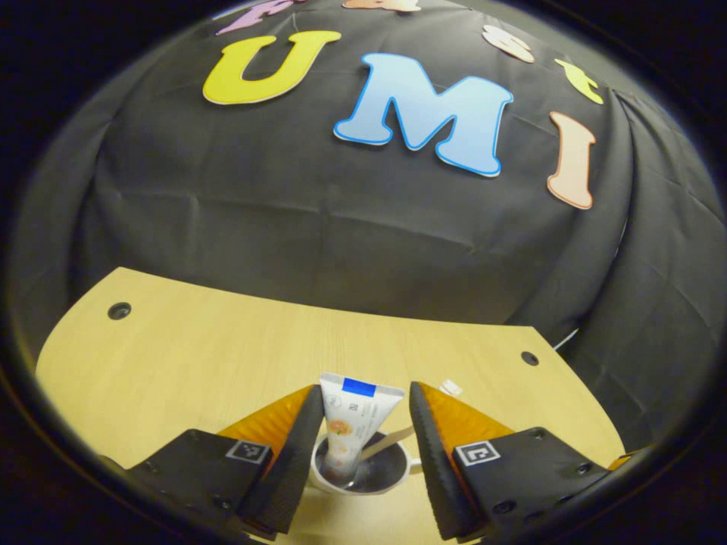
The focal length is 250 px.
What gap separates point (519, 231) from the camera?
542 millimetres

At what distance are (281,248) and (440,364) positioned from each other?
455mm

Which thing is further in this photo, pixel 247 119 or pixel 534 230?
pixel 534 230

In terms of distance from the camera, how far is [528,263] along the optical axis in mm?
575

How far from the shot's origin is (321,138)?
0.472 metres

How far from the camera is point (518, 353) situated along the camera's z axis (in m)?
0.485

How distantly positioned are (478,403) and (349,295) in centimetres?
40.8

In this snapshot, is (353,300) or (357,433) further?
(353,300)

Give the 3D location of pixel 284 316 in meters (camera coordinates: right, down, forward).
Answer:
(-0.161, 0.099, 0.464)

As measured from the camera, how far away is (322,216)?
20.98 inches

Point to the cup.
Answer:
(363, 474)

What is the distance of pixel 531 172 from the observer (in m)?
0.483

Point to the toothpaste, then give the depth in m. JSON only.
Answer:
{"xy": [350, 428], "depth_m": 0.125}

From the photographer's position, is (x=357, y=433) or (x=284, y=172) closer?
(x=357, y=433)

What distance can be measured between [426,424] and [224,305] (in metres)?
0.470

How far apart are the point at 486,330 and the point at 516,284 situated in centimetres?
18.1

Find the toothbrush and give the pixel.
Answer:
(390, 441)

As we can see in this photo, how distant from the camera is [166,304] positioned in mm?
375

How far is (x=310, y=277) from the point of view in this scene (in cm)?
58.4

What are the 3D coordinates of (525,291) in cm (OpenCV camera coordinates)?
(48.6, 6.4, 61.0)
